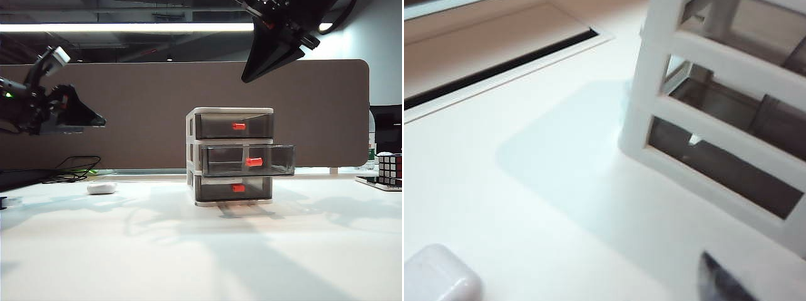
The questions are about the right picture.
Query: For alignment with the earphone case seen at [432, 289], what lateral step should the arm take?
Result: left 0.063 metres
Query: Before grasping, in my camera's picture, do I need to go up or down to point straight at the earphone case seen at [432, 289]?
Result: down
Query: Still short of the earphone case seen at [432, 289] after the jaws advance 0.04 metres straight ahead? Write 1 for yes and 0 for no.
Result: 1
